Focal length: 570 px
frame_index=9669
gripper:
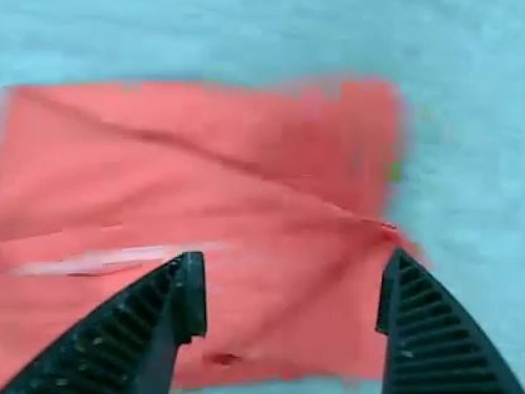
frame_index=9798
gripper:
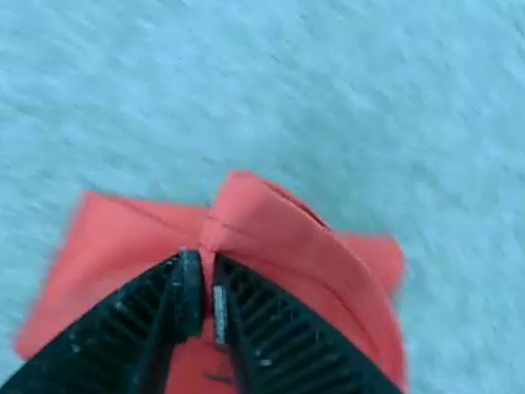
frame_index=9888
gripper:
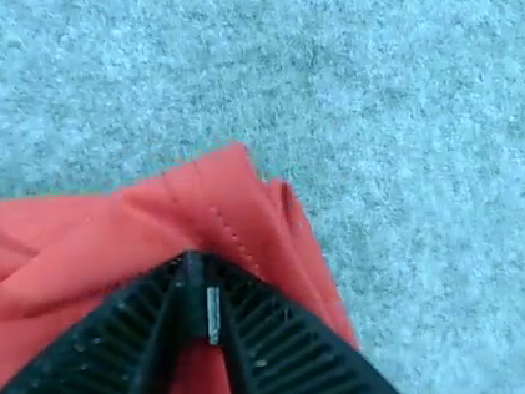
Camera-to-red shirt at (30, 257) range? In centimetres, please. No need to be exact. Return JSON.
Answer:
{"result_cm": 13}
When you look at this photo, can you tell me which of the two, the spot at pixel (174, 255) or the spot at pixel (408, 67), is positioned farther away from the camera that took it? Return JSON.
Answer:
{"result": "spot at pixel (408, 67)"}
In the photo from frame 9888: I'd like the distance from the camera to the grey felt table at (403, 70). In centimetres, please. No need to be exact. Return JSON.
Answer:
{"result_cm": 20}
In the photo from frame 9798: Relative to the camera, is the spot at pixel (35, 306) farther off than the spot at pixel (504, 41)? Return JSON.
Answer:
{"result": false}
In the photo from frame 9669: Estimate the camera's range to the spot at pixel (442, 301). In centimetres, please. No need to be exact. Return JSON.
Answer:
{"result_cm": 11}
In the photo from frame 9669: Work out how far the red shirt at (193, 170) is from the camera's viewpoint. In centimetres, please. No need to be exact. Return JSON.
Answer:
{"result_cm": 26}
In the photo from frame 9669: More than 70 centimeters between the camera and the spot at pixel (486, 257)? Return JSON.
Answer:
{"result": false}
